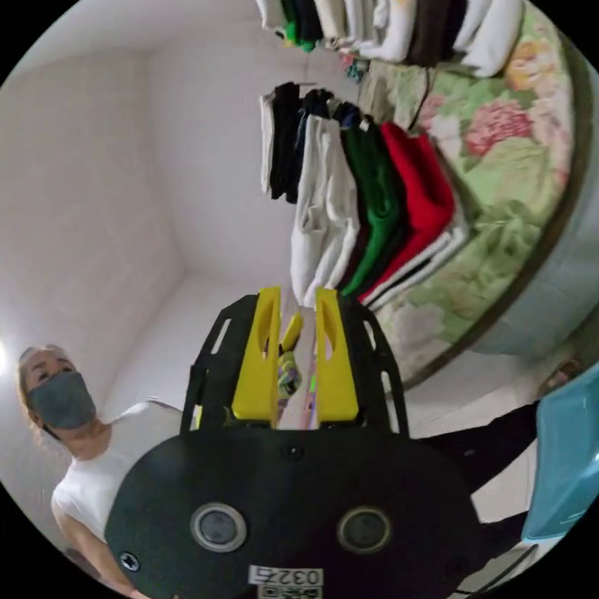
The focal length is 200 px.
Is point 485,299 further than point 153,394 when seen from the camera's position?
No

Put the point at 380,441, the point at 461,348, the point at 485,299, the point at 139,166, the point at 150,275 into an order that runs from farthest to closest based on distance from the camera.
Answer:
the point at 150,275
the point at 139,166
the point at 461,348
the point at 485,299
the point at 380,441

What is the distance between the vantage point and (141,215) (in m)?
1.807

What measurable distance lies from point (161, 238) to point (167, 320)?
1074mm

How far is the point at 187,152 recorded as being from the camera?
1.553 metres

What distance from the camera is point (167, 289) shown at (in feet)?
8.609

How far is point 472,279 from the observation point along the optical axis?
194 mm

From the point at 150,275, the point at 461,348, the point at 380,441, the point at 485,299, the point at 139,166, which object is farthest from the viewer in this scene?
the point at 150,275

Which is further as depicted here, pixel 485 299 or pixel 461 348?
pixel 461 348

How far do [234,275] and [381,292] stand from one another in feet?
9.167

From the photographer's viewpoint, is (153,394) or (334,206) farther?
(153,394)

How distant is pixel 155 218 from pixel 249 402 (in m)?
2.800

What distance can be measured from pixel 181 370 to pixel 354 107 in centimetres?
257.3

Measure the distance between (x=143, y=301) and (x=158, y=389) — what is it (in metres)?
1.123

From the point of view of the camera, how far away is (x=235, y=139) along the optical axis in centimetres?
144.2

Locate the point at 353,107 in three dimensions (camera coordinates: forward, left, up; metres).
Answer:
(0.372, -0.136, 0.483)

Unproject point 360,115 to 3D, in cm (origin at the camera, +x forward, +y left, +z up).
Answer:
(38.5, -15.6, 46.5)

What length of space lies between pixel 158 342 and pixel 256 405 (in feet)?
9.357

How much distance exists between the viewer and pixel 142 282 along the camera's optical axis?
2137 mm

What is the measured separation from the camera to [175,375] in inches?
78.87

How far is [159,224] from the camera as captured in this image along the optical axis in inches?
83.38

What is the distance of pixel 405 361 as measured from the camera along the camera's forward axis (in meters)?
0.334

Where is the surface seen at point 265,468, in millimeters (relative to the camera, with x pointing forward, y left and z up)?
(42, 9, -43)
